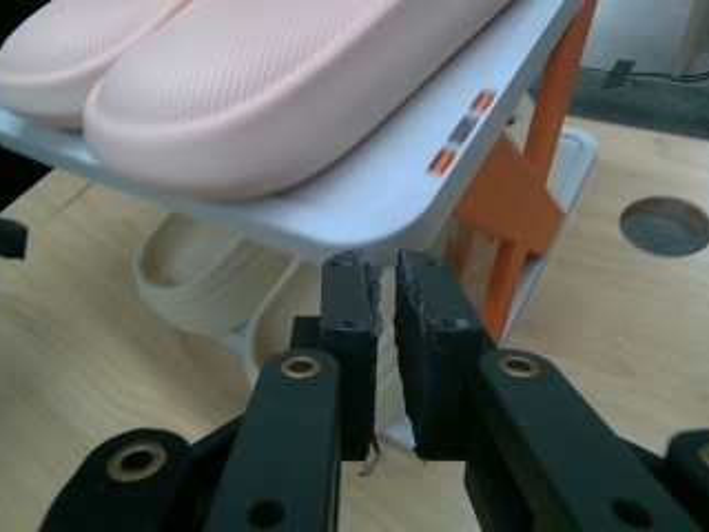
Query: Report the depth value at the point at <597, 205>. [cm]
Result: 32.5 cm.
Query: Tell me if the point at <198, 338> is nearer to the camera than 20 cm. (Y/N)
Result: N.
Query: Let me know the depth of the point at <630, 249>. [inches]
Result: 11.8 in.
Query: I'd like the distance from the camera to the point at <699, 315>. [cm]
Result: 26.4 cm.
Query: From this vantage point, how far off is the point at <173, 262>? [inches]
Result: 12.5 in.
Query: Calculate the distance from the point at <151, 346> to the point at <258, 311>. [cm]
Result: 13.0 cm.
